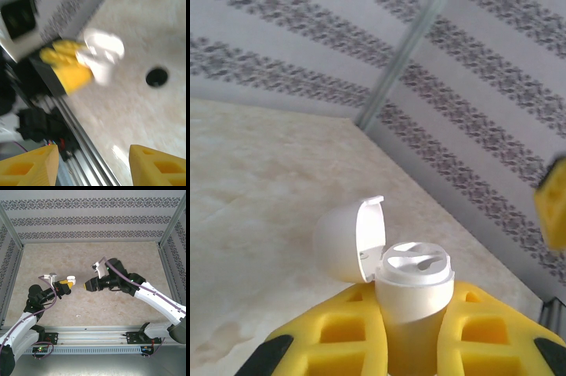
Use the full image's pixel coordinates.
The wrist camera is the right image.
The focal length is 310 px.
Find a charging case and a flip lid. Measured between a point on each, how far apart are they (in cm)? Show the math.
Charging case: at (413, 293), depth ≈ 7.2 cm
Flip lid: at (348, 238), depth ≈ 7.5 cm
Gap in the image plane ≈ 2.0 cm
Depth gap = 7.5 - 7.2 = 0.3 cm
Total distance = √(gap in the image plane² + depth gap²) = √(2.0² + 0.3²) = 2.0 cm
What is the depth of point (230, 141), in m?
0.51
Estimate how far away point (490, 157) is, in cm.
79.9
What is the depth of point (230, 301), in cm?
30.3
